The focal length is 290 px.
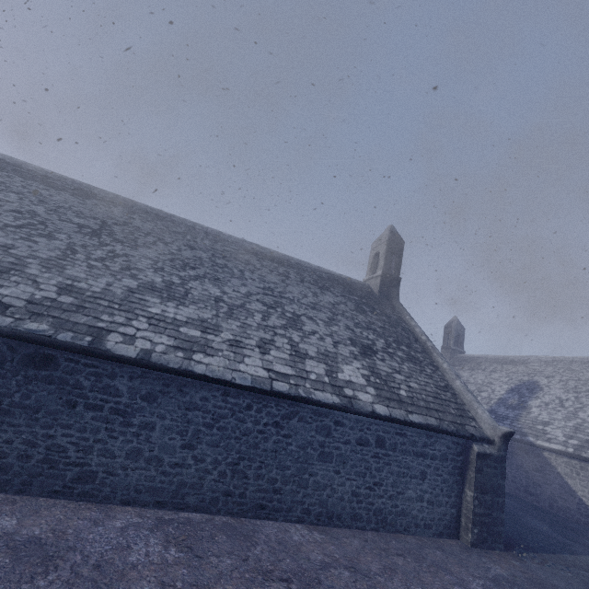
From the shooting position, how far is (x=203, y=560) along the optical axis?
16.5ft

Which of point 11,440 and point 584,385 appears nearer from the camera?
point 11,440

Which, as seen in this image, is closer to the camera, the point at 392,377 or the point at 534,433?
the point at 392,377

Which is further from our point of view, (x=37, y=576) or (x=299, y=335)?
(x=299, y=335)

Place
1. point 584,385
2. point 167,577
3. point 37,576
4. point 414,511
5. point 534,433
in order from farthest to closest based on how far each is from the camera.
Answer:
point 584,385 > point 534,433 > point 414,511 > point 167,577 > point 37,576

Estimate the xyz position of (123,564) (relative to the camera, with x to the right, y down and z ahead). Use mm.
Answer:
(-2624, 4152, 4527)

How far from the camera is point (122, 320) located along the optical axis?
7223mm

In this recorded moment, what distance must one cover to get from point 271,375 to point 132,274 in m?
5.17

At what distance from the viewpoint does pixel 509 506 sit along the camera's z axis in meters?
13.4

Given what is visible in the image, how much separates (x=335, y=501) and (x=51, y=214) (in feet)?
40.8

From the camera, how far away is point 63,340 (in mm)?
6113

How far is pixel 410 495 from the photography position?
8195mm

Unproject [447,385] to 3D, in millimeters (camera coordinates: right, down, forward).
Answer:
(5683, 3362, 10922)

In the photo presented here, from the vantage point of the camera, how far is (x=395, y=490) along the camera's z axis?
8078 millimetres

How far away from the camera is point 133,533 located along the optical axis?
5305 mm

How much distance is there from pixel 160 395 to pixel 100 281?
376cm

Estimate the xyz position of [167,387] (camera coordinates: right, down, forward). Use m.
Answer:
(-2.91, 2.13, 6.72)

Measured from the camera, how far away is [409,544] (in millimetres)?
7438

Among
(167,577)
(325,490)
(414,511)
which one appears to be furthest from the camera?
(414,511)

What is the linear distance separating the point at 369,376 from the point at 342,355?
1058 millimetres

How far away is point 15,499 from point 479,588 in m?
9.43

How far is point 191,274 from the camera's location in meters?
10.1

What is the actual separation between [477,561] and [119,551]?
8.27 m
